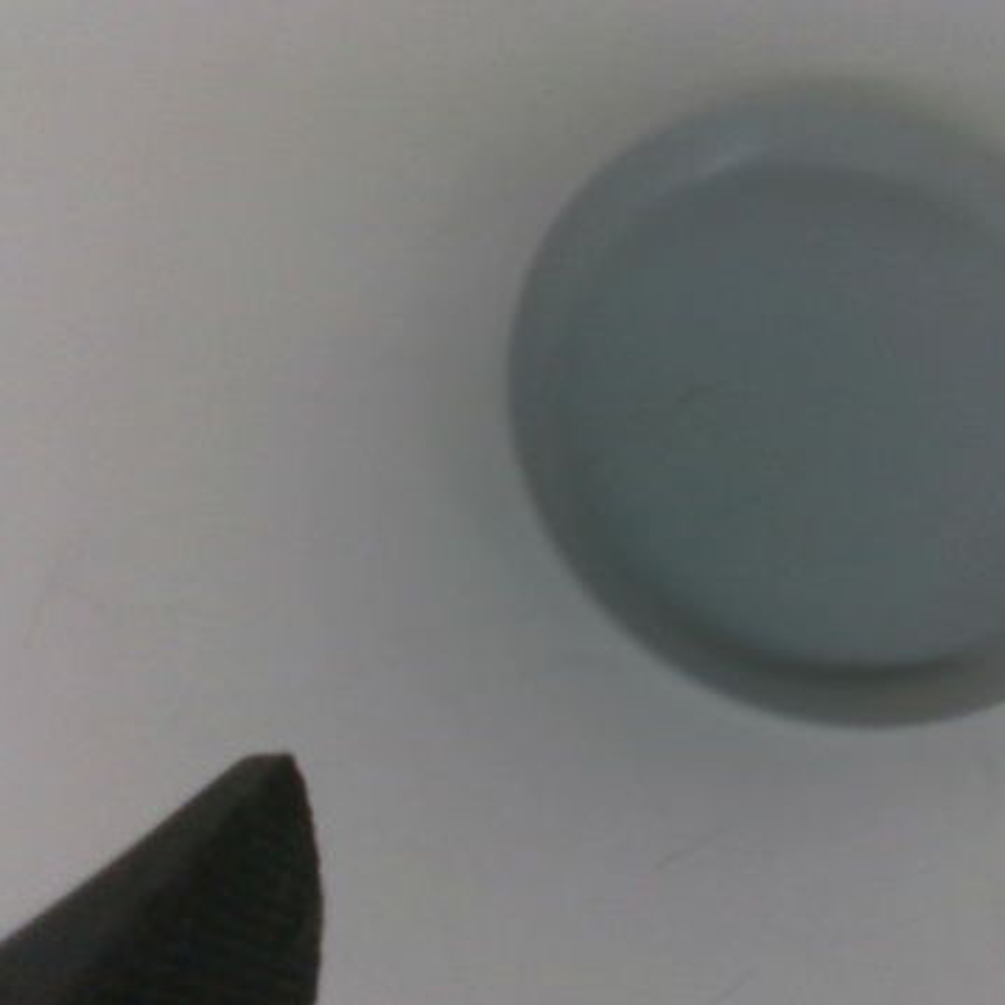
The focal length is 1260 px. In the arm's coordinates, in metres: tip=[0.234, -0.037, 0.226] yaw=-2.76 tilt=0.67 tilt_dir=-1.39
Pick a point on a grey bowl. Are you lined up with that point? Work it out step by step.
Grey bowl: pixel (841, 407)
Where the gripper would land if lowered vertically: (585, 847)
Gap right in the picture ~ 0.073 m
Gap up in the picture ~ 0.114 m
Picture right, in the arm's axes = (cos(yaw), sin(yaw)) = (cos(-2.76), sin(-2.76)) = (-0.928, -0.372)
Picture up, in the arm's axes = (-sin(yaw), cos(yaw)) = (0.372, -0.928)
Move = gap right * picture right + gap up * picture up = 0.073 * (-0.928, -0.372) + 0.114 * (0.372, -0.928) = (-0.025, -0.133) m
Goal = tip + move = (0.234, -0.037) + (-0.025, -0.133) = (0.209, -0.170) m
Length of the move = sqrt((-0.025)**2 + (-0.133)**2) = 0.135 m
Lined up (within 0.02 m)? 0.135 >= 0.02, so no
